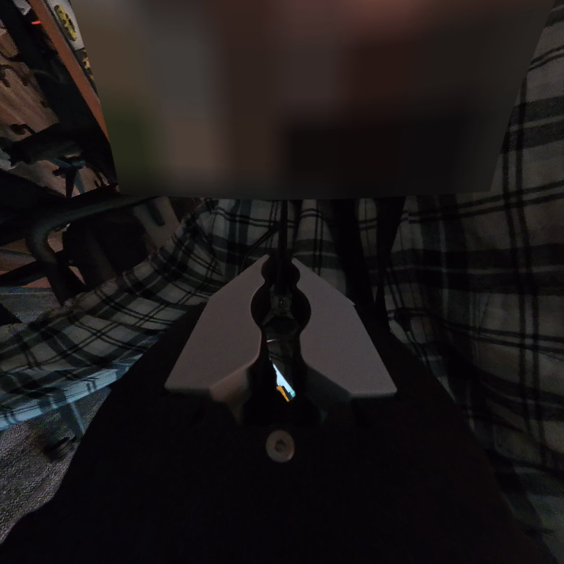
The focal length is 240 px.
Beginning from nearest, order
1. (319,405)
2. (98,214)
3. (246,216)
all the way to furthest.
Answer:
(319,405) < (246,216) < (98,214)

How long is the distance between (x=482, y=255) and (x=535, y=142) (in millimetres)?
54

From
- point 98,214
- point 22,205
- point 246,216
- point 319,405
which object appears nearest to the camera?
point 319,405

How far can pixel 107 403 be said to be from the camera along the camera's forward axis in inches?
2.39

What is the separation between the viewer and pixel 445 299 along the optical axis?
146 mm

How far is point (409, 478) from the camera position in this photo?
45mm

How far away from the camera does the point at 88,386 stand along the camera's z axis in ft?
0.89

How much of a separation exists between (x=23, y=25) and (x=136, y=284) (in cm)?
110.8

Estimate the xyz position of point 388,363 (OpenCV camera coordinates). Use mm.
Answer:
(32, 24, 71)

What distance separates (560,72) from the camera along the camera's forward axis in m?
0.10

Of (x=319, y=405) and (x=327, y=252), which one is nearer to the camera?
(x=319, y=405)

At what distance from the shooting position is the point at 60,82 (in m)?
0.76

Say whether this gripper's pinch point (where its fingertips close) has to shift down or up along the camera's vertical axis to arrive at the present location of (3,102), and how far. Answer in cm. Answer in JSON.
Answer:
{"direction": "up", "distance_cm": 124.2}

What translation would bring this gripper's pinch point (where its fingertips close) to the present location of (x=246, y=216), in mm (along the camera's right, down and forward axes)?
(-36, -51, 87)

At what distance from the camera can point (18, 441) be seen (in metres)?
0.71

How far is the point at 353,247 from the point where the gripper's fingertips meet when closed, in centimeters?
5.7

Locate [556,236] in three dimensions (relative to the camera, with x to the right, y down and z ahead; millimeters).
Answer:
(125, -21, 108)

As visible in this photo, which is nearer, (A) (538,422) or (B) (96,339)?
(A) (538,422)

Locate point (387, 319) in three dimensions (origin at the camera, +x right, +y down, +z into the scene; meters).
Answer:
(0.074, 0.026, 0.165)

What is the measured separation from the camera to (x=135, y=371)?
69mm

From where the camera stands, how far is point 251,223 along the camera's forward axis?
0.24 meters

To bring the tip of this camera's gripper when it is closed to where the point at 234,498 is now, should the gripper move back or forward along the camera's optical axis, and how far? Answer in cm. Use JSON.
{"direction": "back", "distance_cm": 10.9}

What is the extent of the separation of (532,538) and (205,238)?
318mm

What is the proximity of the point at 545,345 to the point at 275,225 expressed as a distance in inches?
7.70

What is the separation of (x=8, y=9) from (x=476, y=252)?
55.33 inches

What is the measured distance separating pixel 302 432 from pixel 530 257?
14.0 cm
